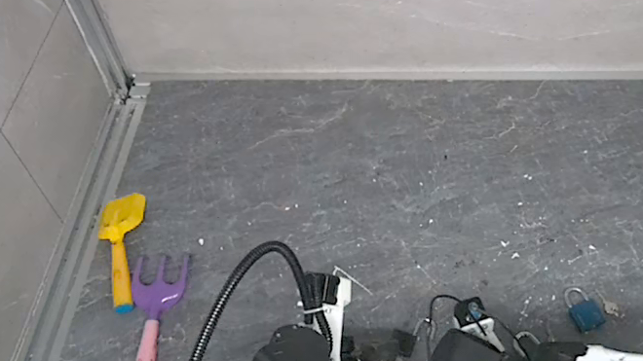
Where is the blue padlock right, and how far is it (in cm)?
(587, 315), 94.4 cm
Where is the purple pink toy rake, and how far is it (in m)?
(164, 294), 0.957 m
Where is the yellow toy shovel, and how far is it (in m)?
(123, 215), 1.033 m
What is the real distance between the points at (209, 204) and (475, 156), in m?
0.415
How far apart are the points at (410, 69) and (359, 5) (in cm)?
15.9
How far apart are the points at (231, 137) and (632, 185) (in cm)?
64.2
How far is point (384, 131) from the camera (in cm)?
116.0
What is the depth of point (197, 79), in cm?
124.9
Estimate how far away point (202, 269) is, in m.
1.002
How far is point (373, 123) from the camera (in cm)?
117.0
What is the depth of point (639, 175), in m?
1.101
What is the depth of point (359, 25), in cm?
118.1
